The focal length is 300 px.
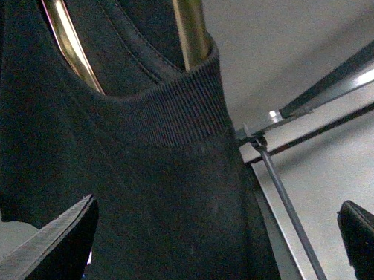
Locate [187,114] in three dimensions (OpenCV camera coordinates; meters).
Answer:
(0.000, -0.009, 0.101)

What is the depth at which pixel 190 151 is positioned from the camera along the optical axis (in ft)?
0.345

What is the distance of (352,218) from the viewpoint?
0.093 metres

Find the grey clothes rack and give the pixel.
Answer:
(367, 53)

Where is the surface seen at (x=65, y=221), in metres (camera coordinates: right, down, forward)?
(-0.034, 0.022, 0.081)

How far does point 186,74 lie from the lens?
0.316ft

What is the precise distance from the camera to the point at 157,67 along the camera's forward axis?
0.111m

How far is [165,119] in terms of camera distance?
106 mm

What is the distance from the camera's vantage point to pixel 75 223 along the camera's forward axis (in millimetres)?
81

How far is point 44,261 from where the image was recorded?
68 millimetres

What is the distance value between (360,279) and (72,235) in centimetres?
8.7

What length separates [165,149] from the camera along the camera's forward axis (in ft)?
0.362
